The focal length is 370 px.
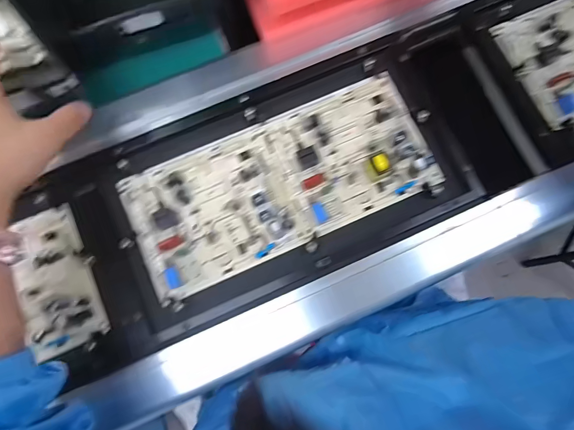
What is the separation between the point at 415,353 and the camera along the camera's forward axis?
270mm

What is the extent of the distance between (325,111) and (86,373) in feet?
1.053

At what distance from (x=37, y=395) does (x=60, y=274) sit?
0.468ft

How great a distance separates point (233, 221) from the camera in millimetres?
353

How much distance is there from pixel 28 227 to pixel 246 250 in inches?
8.05

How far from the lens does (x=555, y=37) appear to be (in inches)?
14.66

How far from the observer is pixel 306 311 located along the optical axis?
26.49 inches

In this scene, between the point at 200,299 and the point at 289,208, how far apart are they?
11.7cm

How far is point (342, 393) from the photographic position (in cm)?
24.3

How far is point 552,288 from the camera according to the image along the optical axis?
971 millimetres

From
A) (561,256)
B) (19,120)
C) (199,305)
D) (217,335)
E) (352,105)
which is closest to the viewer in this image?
(19,120)

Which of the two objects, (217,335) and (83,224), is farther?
(217,335)

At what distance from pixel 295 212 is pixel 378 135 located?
0.113 metres

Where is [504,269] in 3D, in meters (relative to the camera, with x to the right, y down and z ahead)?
(0.661, 0.167, 1.064)

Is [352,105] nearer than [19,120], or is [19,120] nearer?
[19,120]

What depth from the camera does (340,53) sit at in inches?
15.25

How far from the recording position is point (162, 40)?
1.327 feet

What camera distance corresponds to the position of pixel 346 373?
0.271 meters

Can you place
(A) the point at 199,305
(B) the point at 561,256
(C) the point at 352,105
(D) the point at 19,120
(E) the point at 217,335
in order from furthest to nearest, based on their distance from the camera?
(B) the point at 561,256 → (E) the point at 217,335 → (C) the point at 352,105 → (A) the point at 199,305 → (D) the point at 19,120

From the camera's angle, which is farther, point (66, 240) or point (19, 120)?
point (66, 240)

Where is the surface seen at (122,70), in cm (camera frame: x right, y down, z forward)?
(-16.7, -14.7, 39.6)

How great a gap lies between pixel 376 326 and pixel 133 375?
0.753 feet

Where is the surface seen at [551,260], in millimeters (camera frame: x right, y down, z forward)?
(724, 126, 949)
